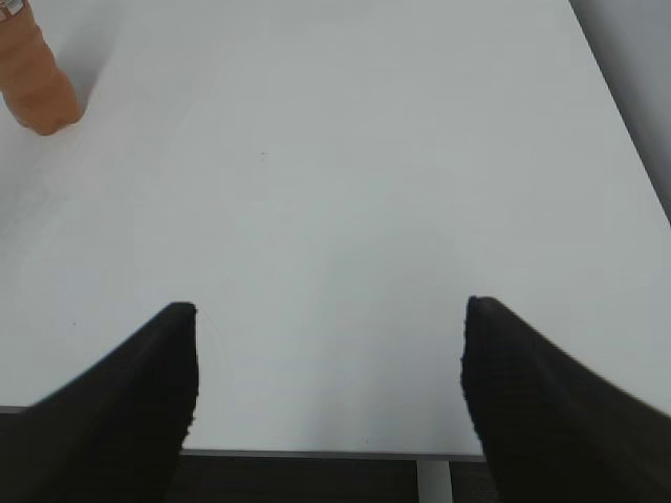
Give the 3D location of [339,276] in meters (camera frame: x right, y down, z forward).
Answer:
(0.001, 0.034, 0.404)

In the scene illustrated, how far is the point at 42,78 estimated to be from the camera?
45.7cm

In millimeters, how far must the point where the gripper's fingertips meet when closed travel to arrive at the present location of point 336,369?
248

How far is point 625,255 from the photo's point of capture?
41.1 centimetres

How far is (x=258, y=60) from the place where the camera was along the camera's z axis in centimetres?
57.2

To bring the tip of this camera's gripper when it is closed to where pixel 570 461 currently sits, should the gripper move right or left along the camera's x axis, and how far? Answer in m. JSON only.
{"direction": "right", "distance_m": 0.033}

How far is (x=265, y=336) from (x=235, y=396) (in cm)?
4.6

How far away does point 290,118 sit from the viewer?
0.515 m

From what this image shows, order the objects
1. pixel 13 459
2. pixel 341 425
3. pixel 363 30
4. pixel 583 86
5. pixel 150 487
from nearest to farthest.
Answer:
pixel 13 459, pixel 150 487, pixel 341 425, pixel 583 86, pixel 363 30

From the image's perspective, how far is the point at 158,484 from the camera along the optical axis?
9.7cm

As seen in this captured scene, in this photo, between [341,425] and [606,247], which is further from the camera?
[606,247]

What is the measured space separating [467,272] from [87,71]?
0.456 meters

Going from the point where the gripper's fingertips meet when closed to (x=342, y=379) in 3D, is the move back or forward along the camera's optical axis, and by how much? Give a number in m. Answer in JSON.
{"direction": "forward", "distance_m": 0.233}

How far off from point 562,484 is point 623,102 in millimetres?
558

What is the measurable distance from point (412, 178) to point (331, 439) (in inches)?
9.27

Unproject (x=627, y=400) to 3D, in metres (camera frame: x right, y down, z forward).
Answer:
(0.044, 0.025, 0.078)

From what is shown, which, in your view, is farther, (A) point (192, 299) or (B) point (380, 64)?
(B) point (380, 64)

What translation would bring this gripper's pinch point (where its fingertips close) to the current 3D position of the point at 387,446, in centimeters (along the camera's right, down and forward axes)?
(3.2, 11.1, 20.8)

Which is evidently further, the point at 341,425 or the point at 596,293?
the point at 596,293

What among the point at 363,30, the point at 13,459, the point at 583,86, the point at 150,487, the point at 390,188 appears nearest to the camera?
the point at 13,459

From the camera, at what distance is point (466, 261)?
410 mm

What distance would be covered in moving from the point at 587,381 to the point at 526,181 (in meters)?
0.403

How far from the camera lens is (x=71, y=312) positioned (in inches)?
15.28

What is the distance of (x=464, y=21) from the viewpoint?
2.000 feet

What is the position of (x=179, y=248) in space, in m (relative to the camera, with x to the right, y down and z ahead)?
(-0.130, 0.013, 0.422)

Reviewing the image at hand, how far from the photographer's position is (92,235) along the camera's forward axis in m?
0.431

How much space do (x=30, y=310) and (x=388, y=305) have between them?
0.269 metres
